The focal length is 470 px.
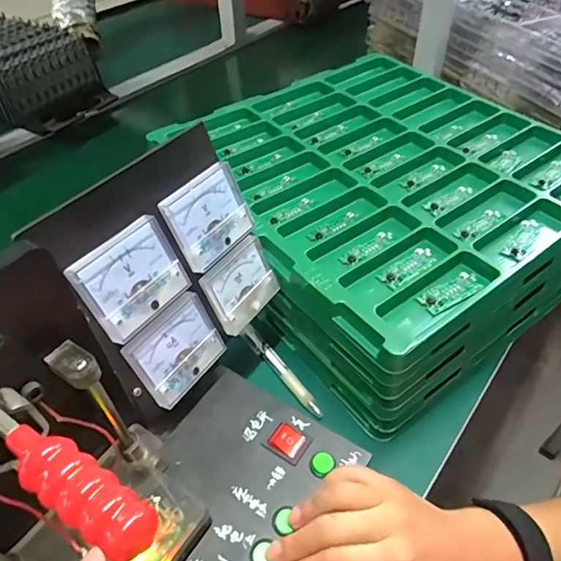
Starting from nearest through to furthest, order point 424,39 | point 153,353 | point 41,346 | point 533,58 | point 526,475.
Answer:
point 41,346 < point 153,353 < point 533,58 < point 424,39 < point 526,475

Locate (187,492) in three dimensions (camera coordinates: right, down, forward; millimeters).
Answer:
(-63, 145, 319)

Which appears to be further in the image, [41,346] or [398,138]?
[398,138]

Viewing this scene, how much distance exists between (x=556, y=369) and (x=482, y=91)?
2.972 feet

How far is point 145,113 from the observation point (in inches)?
49.84

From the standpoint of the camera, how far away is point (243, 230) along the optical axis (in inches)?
14.68

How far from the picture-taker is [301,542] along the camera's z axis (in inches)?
10.76

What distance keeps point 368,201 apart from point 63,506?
38.4 cm

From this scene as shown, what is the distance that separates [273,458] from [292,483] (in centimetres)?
2.2

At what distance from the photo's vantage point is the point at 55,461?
0.16 meters

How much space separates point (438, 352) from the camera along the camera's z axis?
1.194 feet

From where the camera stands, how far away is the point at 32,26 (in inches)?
32.49

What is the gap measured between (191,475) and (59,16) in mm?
961

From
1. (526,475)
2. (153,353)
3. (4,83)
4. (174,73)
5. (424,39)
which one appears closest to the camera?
(153,353)

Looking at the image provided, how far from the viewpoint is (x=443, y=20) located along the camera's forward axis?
77.1 centimetres

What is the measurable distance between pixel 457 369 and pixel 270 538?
0.709ft

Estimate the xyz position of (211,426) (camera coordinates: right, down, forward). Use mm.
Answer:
(-52, 111, 353)

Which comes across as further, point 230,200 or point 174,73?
point 174,73

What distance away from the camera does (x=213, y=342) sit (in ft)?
1.19

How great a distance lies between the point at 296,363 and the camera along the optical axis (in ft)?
1.50

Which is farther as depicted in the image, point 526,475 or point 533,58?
point 526,475

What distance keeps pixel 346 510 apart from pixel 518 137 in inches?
18.35

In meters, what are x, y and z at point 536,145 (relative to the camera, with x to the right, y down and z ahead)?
(0.297, -0.155, 0.538)
